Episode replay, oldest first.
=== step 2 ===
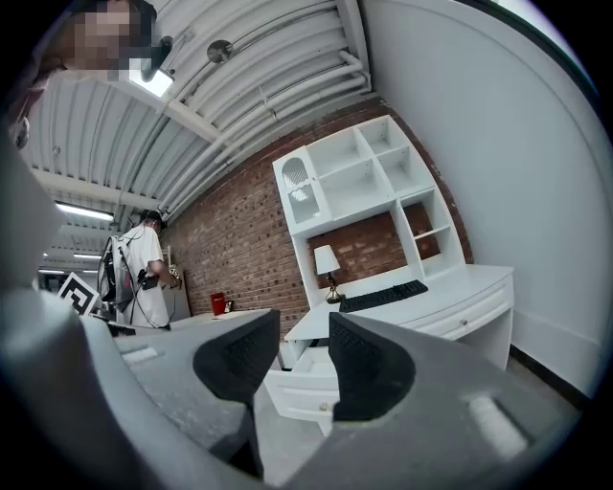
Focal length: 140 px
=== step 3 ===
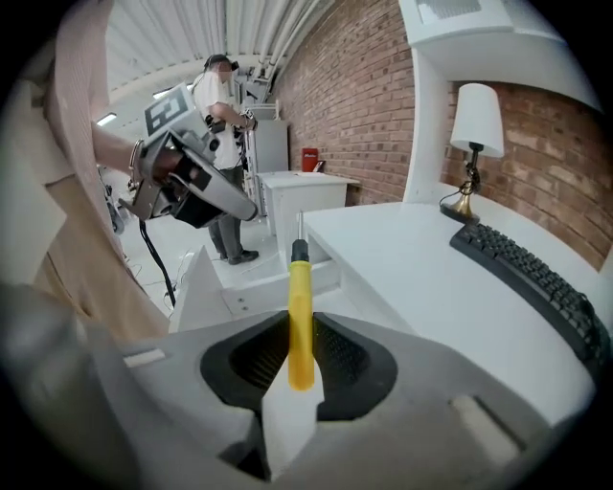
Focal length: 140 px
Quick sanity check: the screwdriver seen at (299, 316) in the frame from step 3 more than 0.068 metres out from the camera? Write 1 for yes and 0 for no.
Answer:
1
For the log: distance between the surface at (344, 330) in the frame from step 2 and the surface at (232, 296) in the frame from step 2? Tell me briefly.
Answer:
Estimated: 1.77 metres.
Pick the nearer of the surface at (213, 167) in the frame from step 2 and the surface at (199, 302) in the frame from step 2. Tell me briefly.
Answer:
The surface at (213, 167) in the frame from step 2 is closer to the camera.
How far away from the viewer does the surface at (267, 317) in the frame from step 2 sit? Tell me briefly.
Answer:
Close to 0.09 metres.
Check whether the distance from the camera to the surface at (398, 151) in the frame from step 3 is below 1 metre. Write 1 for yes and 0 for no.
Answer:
1
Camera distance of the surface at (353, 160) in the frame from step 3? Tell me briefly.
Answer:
Approximately 0.93 metres.
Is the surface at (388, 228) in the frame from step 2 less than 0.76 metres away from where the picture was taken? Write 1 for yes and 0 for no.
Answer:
0
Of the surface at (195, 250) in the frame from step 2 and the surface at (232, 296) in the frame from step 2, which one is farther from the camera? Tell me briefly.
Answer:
The surface at (195, 250) in the frame from step 2 is the farther one.
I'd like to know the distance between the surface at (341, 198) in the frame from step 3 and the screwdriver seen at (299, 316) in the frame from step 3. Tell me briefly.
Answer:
Straight line: 0.96 metres.
